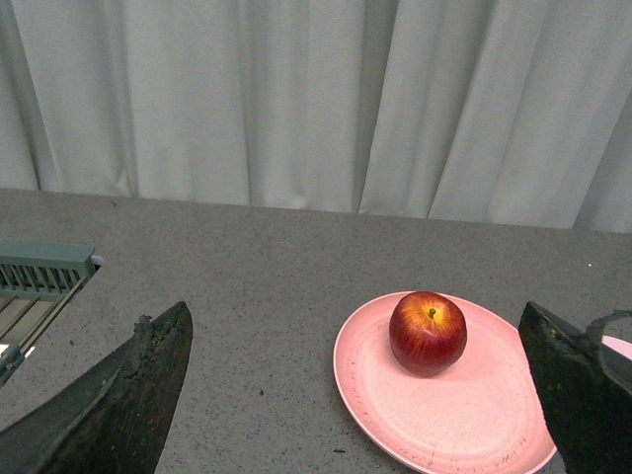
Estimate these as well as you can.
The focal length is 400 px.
From this photo, how wide is the apple near column 427, row 326?
[A] 197mm [B] 75mm [C] 121mm
Answer: [B]
How far do you reckon the apple near column 427, row 326 is from the slatted rack near column 42, row 274?
[A] 126mm [B] 261mm [C] 61mm [D] 539mm
Answer: [D]
Find the distance between the plate near column 472, row 419 and the camera.
[A] 376mm [B] 608mm
Answer: [A]
